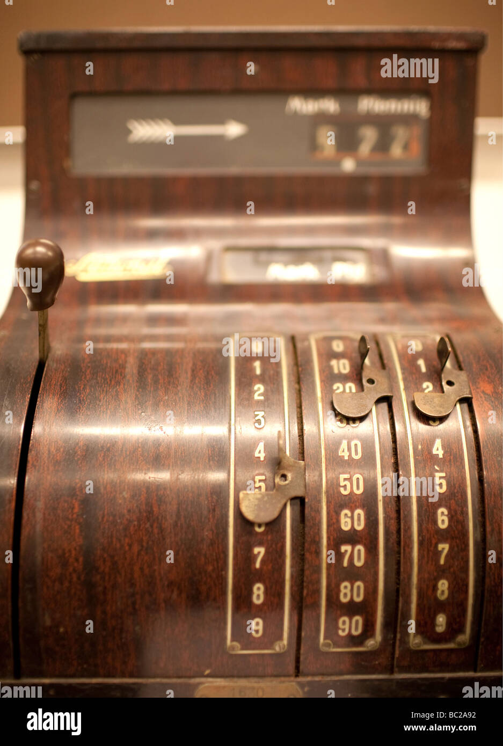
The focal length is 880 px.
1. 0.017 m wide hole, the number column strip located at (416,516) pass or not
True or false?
False.
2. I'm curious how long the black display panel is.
About 0.275 m.
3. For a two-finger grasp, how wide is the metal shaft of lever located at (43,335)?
I'd estimate 0.007 m.
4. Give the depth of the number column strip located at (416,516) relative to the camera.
The depth is 0.534 m.
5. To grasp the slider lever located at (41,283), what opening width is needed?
It measures about 0.026 m.
